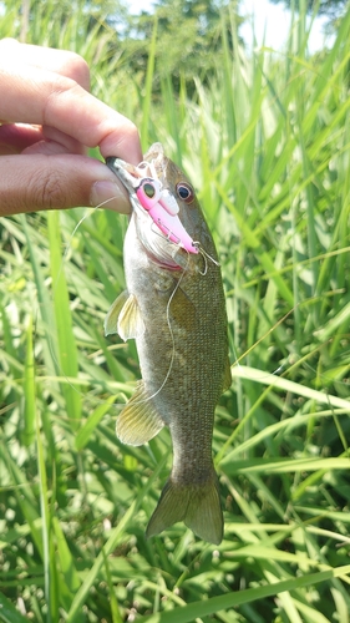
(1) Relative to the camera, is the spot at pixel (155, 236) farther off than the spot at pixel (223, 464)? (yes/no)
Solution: no
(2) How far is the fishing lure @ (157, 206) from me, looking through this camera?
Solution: 0.294 m
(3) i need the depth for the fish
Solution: 0.307 m
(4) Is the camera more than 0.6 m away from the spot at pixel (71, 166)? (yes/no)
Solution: no
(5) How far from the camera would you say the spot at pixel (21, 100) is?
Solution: 0.326 m
